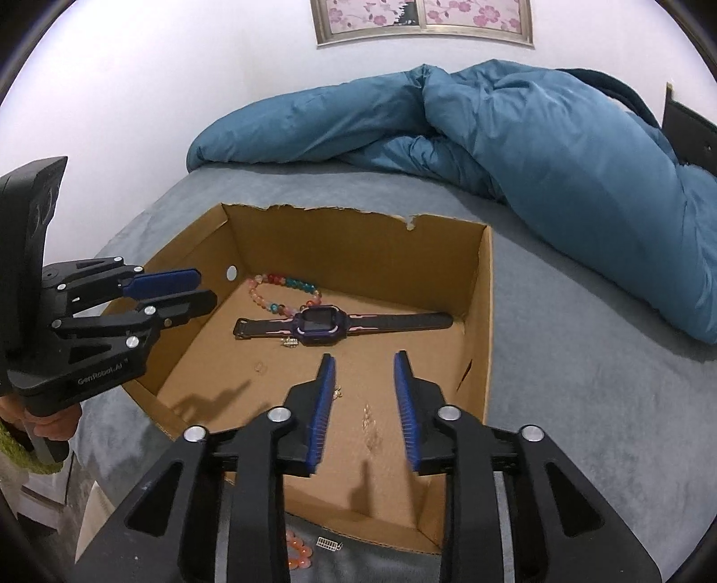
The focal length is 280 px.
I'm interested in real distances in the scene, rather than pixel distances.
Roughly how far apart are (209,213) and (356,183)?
1.048 feet

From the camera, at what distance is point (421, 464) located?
0.213ft

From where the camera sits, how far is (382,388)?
215 mm

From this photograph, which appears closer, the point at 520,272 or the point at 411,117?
the point at 520,272

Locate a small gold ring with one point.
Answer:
[338,392]

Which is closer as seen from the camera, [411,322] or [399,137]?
[411,322]

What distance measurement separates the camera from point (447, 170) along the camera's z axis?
444mm

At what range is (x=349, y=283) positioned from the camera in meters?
0.276

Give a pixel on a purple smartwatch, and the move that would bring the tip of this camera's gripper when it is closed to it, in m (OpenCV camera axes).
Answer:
(320, 324), offset (-0.038, -0.013, 0.118)

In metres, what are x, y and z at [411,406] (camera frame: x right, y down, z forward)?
(0.016, 0.035, 0.085)

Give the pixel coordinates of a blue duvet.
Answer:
(537, 134)

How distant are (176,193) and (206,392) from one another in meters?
0.667

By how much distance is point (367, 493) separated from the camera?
0.157m

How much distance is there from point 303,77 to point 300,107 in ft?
4.004

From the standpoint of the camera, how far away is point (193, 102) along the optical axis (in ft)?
3.478

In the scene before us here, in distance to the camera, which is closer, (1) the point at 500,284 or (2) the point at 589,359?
(2) the point at 589,359

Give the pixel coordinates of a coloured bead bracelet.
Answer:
(280, 287)

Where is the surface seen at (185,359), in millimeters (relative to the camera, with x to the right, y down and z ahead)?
(-187, 65, 244)

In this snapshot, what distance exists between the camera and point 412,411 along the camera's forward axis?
0.271 feet

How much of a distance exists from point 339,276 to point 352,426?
5.65 inches

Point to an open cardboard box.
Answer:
[486,313]

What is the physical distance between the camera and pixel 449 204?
1.376 ft
